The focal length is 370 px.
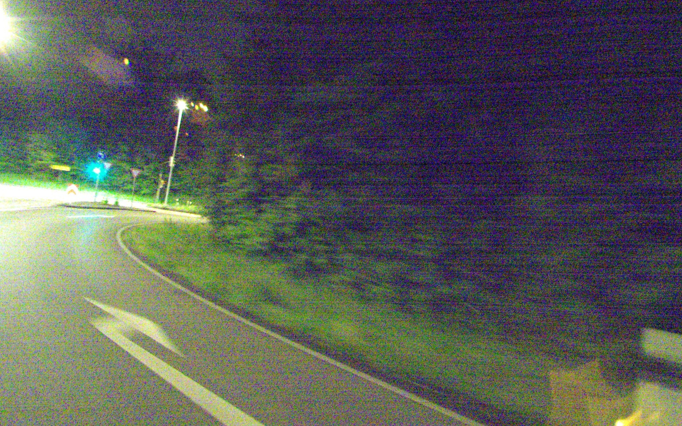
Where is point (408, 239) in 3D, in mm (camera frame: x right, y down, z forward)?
(1602, 601, 8749)

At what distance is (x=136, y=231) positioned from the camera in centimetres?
1529

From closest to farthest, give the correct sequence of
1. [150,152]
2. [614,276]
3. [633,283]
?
[614,276]
[633,283]
[150,152]

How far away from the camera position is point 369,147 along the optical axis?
11222mm

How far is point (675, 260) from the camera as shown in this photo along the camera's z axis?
195 inches

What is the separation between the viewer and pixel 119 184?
2008 inches

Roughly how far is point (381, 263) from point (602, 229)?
407cm

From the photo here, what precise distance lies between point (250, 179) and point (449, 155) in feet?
21.3

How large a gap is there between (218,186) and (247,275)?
8.13 metres

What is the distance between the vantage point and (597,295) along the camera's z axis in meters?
5.90

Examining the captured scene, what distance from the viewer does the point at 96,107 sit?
178 feet

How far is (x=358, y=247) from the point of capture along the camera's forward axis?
8216 mm

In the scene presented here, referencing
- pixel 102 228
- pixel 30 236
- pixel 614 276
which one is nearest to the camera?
pixel 614 276

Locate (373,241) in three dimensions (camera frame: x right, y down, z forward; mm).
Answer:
(767, 663, 8853)

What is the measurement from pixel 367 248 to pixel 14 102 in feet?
204

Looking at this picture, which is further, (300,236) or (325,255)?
(300,236)

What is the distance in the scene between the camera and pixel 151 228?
17923 mm

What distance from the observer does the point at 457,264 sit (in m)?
7.82

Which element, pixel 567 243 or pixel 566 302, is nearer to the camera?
pixel 566 302

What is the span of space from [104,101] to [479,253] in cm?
6127

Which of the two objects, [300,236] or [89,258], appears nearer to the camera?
[89,258]

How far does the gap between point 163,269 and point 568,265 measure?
26.8 ft

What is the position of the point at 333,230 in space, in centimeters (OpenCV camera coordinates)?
(-21, 46, 973)
